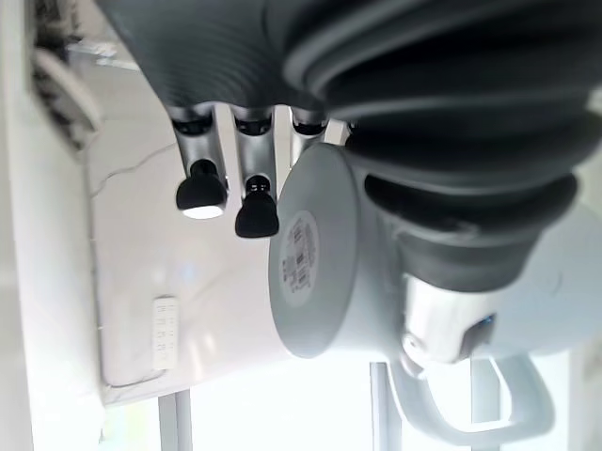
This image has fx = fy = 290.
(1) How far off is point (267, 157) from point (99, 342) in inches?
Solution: 35.3 inches.
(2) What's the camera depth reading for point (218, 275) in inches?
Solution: 36.9 inches.
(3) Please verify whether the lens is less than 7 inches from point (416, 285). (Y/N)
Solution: Y.
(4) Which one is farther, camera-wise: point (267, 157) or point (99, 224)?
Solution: Point (99, 224).
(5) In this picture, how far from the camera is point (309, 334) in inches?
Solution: 4.2 inches.
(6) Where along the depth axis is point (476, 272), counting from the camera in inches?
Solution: 2.7 inches.
